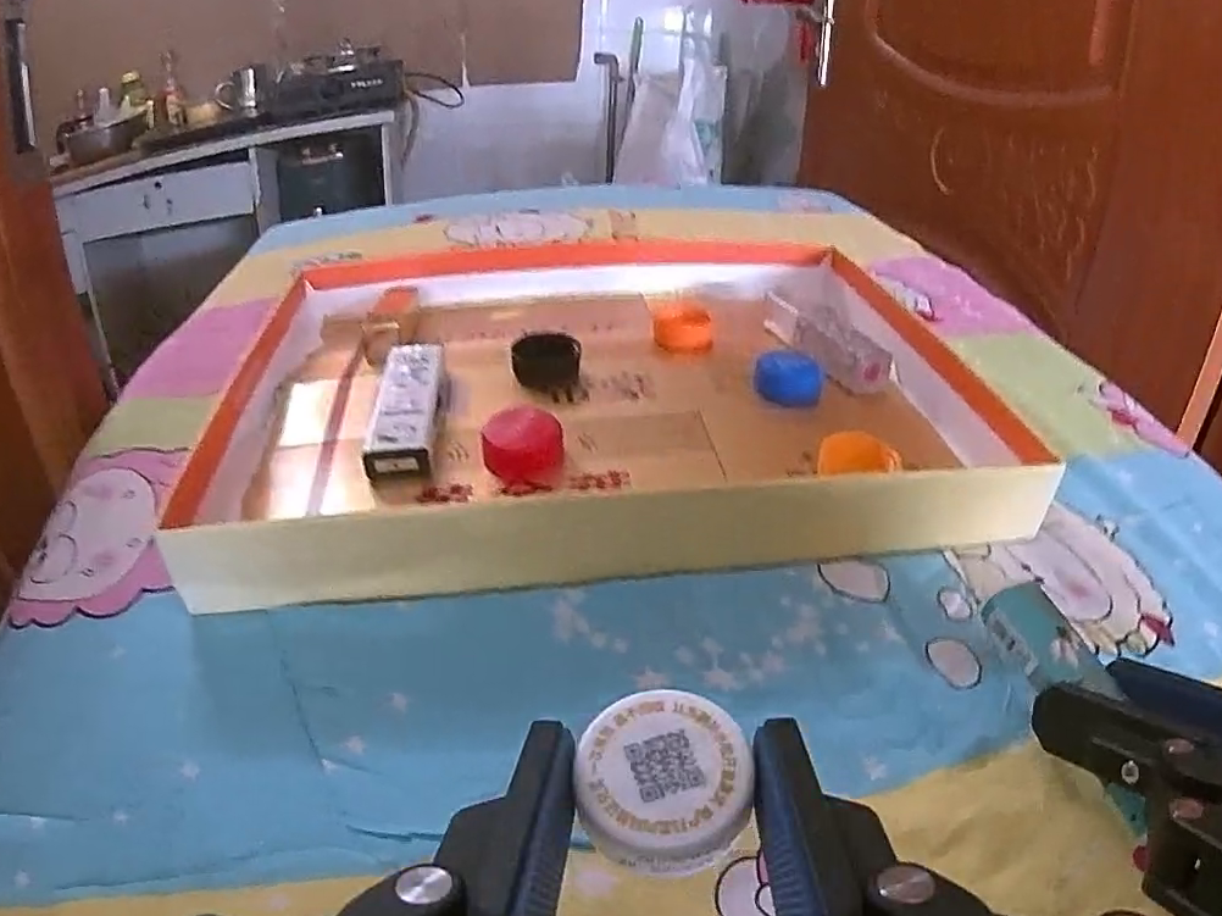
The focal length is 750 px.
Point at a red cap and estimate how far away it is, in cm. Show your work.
Position in the image: (522, 442)
Edge pixels: (482, 447), (563, 442)
Span in the image = √((563 − 482)² + (447 − 442)²) = 81 px
True span ≈ 2.9 cm
Distance from the camera = focal length × true span ÷ span in the image = 750 × 2.9 ÷ 81 = 26.9 cm
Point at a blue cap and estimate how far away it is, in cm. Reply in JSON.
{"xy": [786, 376], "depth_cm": 30.8}
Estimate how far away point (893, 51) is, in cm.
83.5
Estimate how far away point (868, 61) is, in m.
0.895
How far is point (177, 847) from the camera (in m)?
0.142
